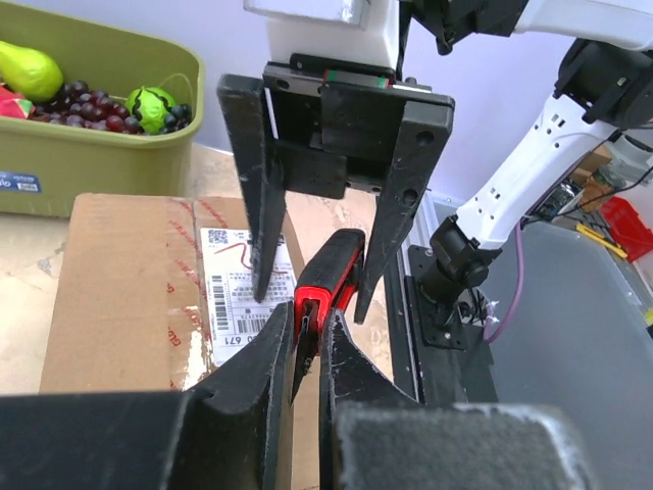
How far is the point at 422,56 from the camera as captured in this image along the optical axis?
66.5cm

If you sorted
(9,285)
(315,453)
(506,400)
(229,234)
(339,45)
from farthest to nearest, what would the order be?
(506,400)
(9,285)
(229,234)
(339,45)
(315,453)

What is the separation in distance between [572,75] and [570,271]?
1.781ft

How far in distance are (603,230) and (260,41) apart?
0.924 meters

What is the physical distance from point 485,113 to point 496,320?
1.242ft

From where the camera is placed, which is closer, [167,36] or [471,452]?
[471,452]

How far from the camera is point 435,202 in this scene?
839mm

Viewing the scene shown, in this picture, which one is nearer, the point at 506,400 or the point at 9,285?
the point at 9,285

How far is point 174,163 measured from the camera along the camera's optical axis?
0.489 meters

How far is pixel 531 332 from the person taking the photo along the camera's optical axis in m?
0.661

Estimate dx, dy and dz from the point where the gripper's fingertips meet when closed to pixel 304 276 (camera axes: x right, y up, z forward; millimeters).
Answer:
(-2, 14, 1)

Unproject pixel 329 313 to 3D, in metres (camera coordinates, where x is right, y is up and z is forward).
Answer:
(-0.001, -0.022, 0.132)

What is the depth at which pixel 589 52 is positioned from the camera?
15.32 inches

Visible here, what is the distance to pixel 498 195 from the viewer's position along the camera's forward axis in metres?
0.499

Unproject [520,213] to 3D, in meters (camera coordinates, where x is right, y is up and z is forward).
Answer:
(0.236, 0.043, 0.497)

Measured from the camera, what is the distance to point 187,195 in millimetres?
632

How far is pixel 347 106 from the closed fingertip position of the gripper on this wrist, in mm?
100

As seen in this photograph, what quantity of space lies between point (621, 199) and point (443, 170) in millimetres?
2525

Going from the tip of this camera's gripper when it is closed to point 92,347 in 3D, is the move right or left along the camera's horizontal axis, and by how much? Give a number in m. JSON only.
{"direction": "left", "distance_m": 0.143}

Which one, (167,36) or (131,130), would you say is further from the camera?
(167,36)

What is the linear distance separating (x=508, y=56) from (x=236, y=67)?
0.464m

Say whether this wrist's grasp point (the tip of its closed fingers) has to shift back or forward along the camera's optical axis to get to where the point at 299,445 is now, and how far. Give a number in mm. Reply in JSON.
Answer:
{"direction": "back", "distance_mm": 102}

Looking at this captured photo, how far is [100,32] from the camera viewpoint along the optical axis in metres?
0.574

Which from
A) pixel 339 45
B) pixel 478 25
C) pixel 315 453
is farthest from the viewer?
pixel 478 25

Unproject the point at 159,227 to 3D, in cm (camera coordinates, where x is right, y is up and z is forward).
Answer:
(-14.3, 1.7, 32.7)

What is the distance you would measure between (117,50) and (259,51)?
0.216 m

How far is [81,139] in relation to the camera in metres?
0.410
